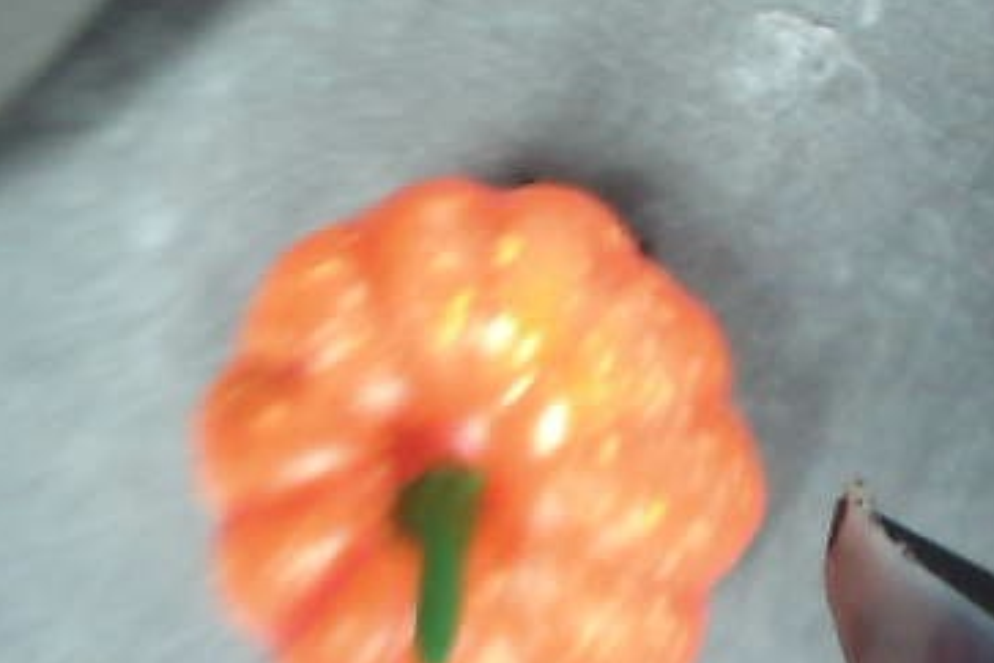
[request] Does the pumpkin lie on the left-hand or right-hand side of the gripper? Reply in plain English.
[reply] Should be right.
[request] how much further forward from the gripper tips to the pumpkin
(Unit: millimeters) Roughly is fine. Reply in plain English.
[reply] That'd be 31 millimeters.
